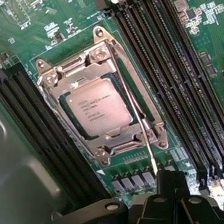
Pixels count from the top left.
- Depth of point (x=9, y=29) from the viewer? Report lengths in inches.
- Roughly 8.7 inches from the viewpoint.
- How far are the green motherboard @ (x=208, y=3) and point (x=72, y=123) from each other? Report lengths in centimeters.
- Just about 13.5 centimeters.
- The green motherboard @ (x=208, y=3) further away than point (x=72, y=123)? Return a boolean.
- False
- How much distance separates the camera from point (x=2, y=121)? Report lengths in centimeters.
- It's 26.1 centimeters away.
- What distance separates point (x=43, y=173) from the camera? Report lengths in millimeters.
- 282 millimeters, roughly.
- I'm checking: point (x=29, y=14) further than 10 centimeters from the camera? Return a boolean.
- True
